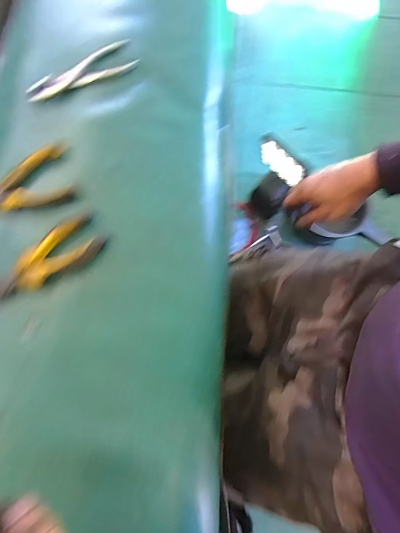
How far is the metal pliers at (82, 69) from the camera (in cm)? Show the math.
Edge pixels: (30, 102), (138, 59)
Physical span across the line of sight ≈ 16.9 cm
Span in the image = sqrt((138 - 30)^2 + (102 - 59)^2) = 116 px
Focal length ≈ 330 px
Distance from the camera = focal length * physical span / span in the image = 330 * 16.9 / 116 = 48.1 cm
